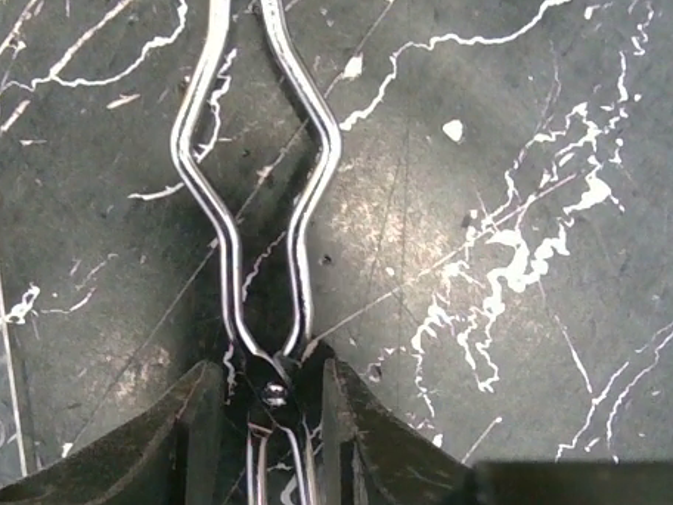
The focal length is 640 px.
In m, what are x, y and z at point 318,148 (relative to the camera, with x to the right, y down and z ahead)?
(-0.004, -0.023, 0.147)

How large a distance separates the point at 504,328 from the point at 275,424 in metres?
0.060

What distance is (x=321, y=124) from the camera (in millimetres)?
146

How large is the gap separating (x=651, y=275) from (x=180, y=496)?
4.91 inches

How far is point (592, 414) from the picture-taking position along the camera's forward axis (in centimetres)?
16.0

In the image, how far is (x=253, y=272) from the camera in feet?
0.487

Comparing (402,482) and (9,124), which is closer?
(402,482)

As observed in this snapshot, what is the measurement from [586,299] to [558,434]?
35mm

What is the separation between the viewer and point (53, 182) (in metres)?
0.142

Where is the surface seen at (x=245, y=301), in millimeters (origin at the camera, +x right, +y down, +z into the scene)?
(-21, 12, 149)

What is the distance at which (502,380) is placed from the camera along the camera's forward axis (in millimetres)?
157

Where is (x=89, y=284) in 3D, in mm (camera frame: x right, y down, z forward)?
(-57, 7, 145)

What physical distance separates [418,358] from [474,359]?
14 millimetres

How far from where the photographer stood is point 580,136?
15.3cm

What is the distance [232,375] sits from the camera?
150mm

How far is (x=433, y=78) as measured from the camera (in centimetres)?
14.9

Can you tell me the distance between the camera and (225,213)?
0.476 feet

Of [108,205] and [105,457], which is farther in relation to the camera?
[108,205]

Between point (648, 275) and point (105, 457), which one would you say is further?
point (648, 275)

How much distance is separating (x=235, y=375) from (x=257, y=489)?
0.029 metres

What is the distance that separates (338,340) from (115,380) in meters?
0.054
